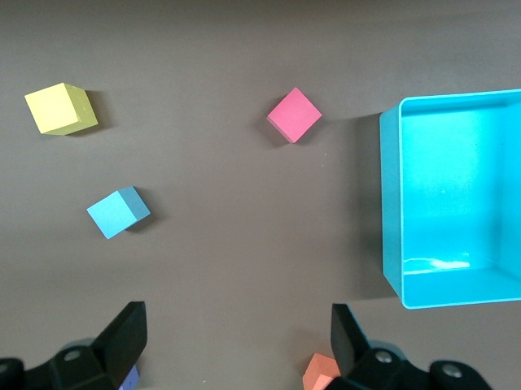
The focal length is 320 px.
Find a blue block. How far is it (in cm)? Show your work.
Location: (122, 209)
Edges: (97, 224), (140, 198)
Span in pixels = √((140 - 97)² + (224 - 198)²) = 50 px
True span ≈ 7.9 cm
Depth = focal length × true span / span in pixels = 320 × 7.9 / 50 = 50.6 cm
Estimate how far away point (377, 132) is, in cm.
54.0
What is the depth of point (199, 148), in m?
0.540
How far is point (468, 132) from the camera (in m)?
0.539
